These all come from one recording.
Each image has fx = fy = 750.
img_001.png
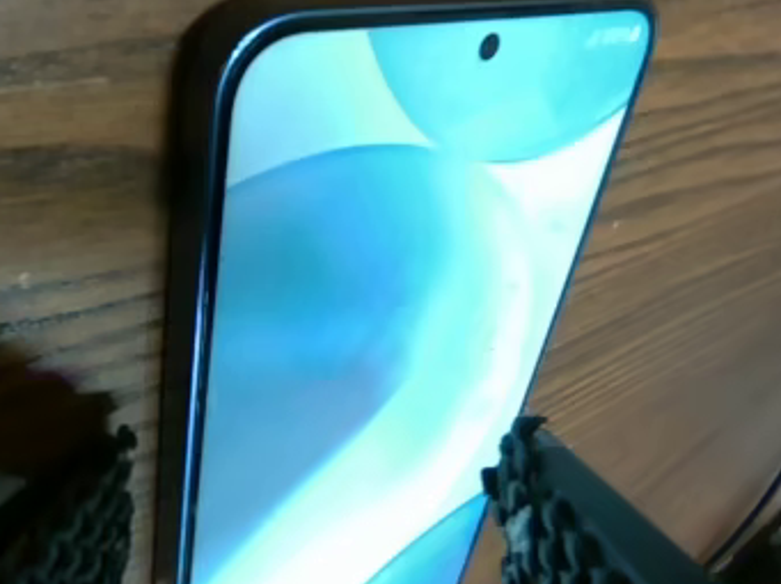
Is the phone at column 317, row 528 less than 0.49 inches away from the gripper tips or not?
No
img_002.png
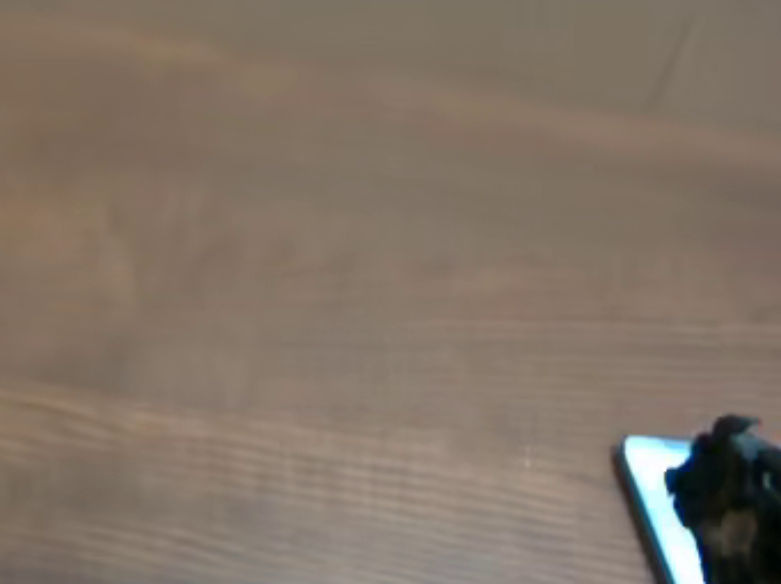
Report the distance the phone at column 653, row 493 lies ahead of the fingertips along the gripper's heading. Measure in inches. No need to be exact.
Still 6 inches.
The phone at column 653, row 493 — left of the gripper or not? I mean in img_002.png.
No
